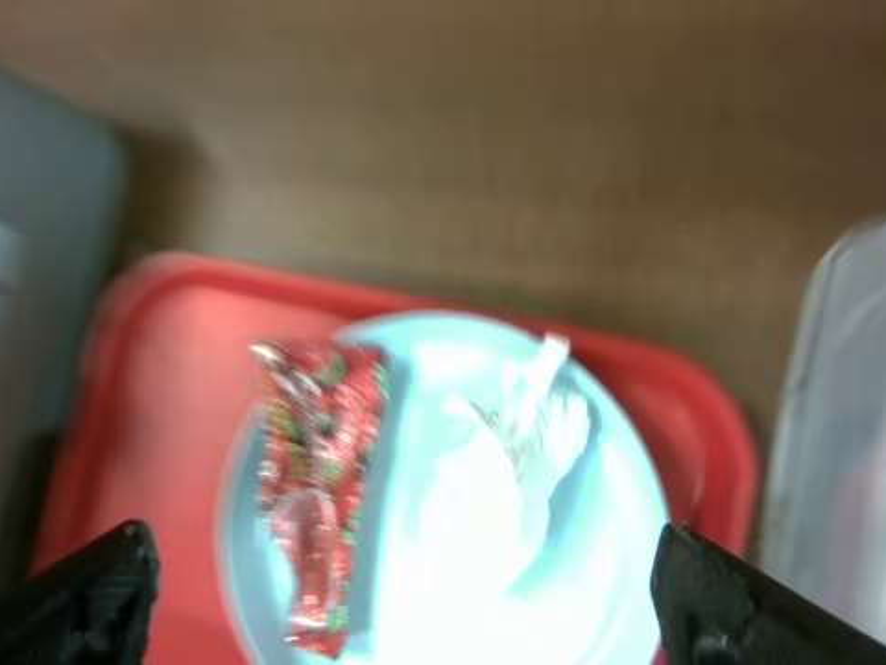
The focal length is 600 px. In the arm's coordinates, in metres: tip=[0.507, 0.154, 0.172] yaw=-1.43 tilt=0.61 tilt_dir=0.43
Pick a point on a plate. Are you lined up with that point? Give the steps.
Plate: at (571, 617)
Spot straight below the gripper: (482, 470)
Gap right in the picture ≈ 0.035 m
Gap up in the picture ≈ -0.059 m
Picture right, in the arm's axes = (cos(yaw), sin(yaw)) = (cos(-1.43), sin(-1.43)) = (0.140, -0.990)
Picture up, in the arm's axes = (-sin(yaw), cos(yaw)) = (0.990, 0.140)
Move = gap right × picture right + gap up × picture up = 0.035 × (0.140, -0.990) + (-0.059) × (0.990, 0.140) = (-0.054, -0.043) m
Target = tip + move = (0.507, 0.154) + (-0.054, -0.043) = (0.453, 0.111) m
Distance to move = √((-0.054)² + (-0.043)²) = 0.069 m
Lined up (within 0.02 m)? 0.069 ≥ 0.02, so no
